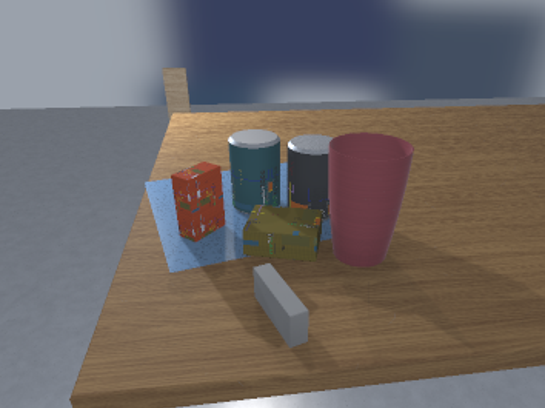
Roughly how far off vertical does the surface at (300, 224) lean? 90 deg.
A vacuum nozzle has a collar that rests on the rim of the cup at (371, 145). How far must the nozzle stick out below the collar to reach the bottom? 0.138 metres.
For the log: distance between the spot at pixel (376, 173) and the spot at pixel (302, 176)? 0.156 metres.
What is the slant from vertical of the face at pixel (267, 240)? 1 deg.
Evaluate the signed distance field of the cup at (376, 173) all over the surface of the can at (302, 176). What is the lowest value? 0.042 metres.
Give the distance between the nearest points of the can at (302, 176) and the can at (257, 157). 0.013 metres.
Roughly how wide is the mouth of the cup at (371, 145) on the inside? 0.092 metres.
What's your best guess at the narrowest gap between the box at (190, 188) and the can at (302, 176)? 0.095 metres.
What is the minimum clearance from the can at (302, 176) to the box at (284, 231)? 0.024 metres.
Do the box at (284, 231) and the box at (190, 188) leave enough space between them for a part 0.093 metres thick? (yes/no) No.
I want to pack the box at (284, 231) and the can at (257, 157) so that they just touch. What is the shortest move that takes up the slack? 0.034 metres.
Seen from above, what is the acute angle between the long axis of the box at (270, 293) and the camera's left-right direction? 65 deg.
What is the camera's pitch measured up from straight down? 63 deg.
